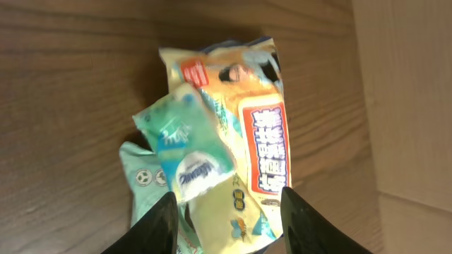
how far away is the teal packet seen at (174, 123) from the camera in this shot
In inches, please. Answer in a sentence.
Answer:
From where the picture was taken, the teal packet seen at (174, 123) is about 6 in away.
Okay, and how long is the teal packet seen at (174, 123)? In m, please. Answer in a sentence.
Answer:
From one end to the other, the teal packet seen at (174, 123) is roughly 0.07 m.
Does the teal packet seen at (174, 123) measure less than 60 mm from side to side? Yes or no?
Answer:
Yes.
